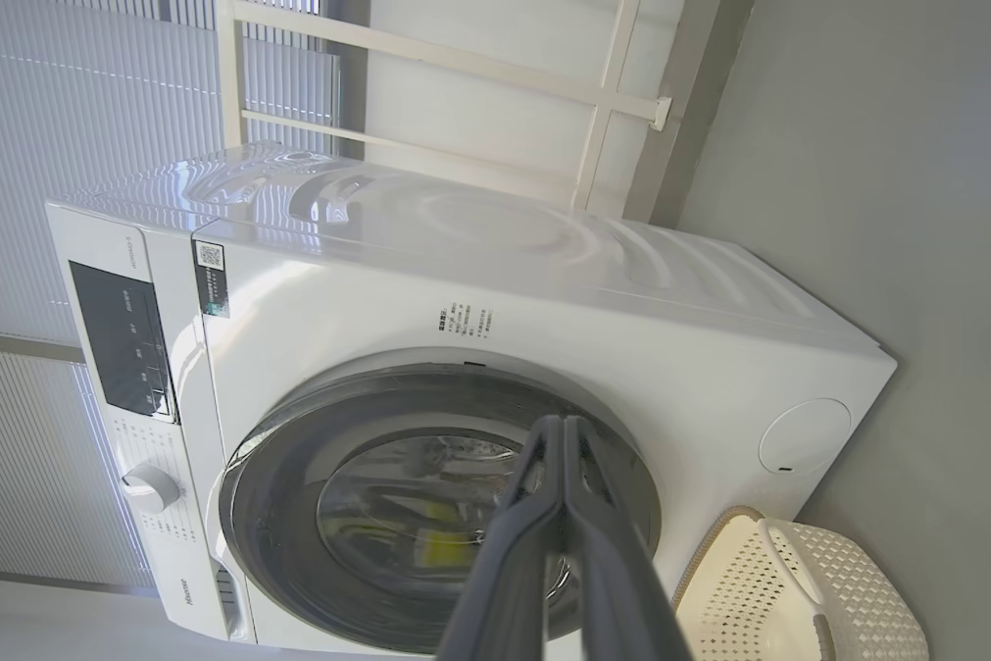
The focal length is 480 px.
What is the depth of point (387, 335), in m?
0.411
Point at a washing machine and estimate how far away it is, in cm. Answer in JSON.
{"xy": [346, 312], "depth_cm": 39.7}
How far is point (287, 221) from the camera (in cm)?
42.3
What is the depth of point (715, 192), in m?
0.957
